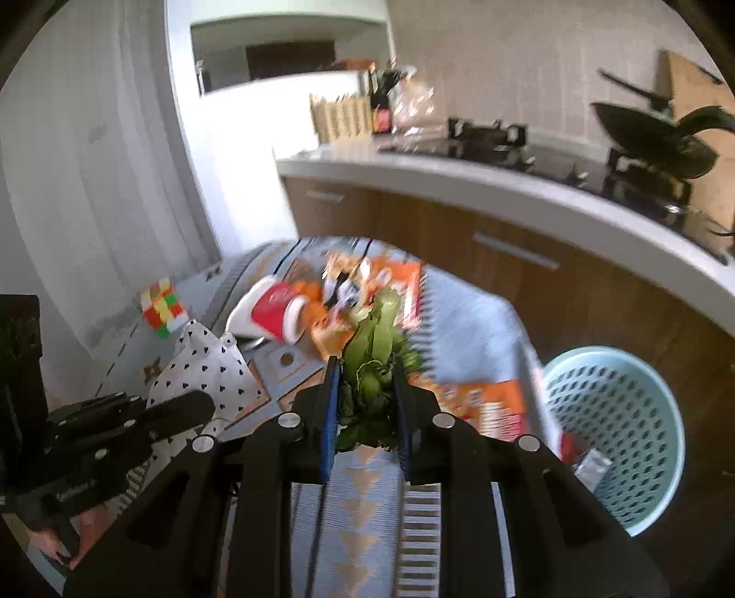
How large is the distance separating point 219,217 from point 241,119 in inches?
11.13

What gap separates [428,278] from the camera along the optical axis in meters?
0.347

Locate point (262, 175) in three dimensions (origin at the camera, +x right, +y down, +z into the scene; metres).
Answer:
(-0.298, -0.357, 0.729)

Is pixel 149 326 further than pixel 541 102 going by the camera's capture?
No

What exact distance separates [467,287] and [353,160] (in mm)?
364

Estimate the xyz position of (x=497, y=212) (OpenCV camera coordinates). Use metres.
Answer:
(0.186, -0.122, 0.357)

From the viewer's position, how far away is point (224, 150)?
615 mm

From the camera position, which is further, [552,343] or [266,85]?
[266,85]

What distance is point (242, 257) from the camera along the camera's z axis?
45.6 centimetres

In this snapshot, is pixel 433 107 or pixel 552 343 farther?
pixel 433 107

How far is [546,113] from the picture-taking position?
58.7 centimetres

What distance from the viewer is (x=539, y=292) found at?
0.381 m

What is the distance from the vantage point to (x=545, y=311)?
0.385m

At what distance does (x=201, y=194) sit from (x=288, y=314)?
579 millimetres

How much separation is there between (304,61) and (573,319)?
52.93 inches

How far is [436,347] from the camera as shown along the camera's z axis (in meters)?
0.277

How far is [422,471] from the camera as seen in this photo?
0.214 feet
